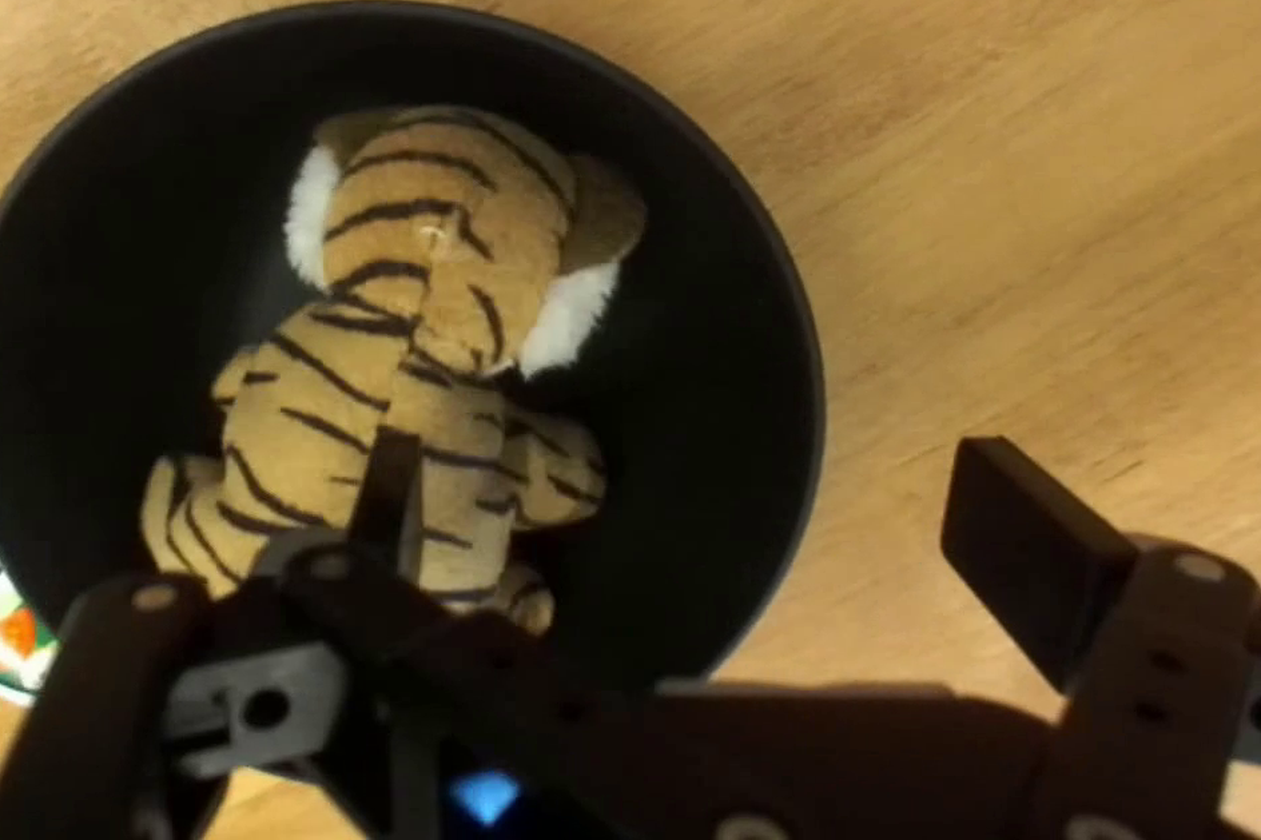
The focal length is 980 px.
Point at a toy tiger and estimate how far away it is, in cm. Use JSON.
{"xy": [461, 230], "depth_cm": 18.7}
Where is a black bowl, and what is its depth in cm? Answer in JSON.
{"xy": [128, 267], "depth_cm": 21.6}
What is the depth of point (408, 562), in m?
0.132
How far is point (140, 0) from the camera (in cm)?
22.8
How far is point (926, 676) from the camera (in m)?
0.292
